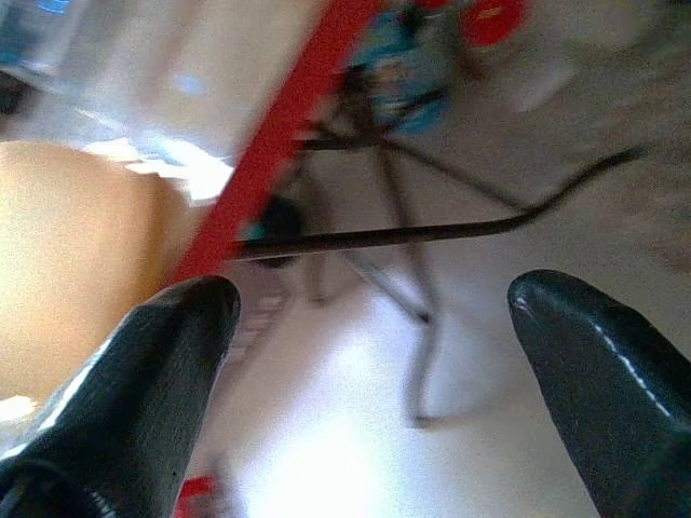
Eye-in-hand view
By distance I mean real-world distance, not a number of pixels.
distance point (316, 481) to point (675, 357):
99 cm
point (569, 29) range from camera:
87 cm
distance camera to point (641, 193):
78 cm
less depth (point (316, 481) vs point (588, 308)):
point (588, 308)
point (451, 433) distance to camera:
80 cm
